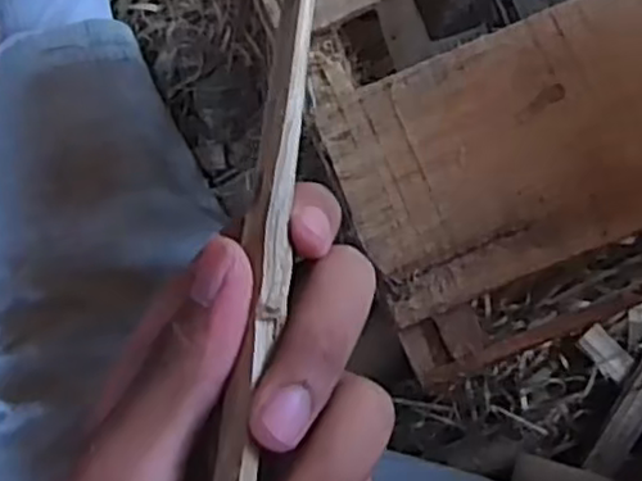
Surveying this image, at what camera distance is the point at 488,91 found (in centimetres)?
30.6

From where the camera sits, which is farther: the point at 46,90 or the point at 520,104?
the point at 46,90

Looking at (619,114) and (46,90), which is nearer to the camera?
(619,114)

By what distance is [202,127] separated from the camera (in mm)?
722

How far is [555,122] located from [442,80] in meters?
0.046

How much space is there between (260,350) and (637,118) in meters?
0.177

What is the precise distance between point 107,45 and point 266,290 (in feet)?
1.686

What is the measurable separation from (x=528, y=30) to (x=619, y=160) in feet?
0.202

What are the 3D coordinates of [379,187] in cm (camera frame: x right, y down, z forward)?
(2.3, -2.0, 30.8)

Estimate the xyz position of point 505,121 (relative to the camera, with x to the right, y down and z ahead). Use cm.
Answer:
(6.9, -4.5, 30.2)

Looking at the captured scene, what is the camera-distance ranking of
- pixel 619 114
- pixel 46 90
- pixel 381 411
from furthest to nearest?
pixel 46 90 → pixel 619 114 → pixel 381 411

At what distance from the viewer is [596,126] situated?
11.63 inches

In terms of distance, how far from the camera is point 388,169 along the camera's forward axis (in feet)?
1.012

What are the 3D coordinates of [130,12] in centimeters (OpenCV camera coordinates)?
(-16.7, -20.3, 73.6)

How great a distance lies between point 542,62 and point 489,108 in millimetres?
27

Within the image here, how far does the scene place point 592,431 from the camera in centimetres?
61.8

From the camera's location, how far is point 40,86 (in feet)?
2.109

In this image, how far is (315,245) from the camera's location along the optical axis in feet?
0.684

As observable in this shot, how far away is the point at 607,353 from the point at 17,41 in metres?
0.518

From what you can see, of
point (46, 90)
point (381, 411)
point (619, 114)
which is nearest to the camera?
point (381, 411)

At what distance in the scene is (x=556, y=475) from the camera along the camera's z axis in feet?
1.988

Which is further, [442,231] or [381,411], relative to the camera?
[442,231]

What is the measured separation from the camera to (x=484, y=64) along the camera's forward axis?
1.012 feet
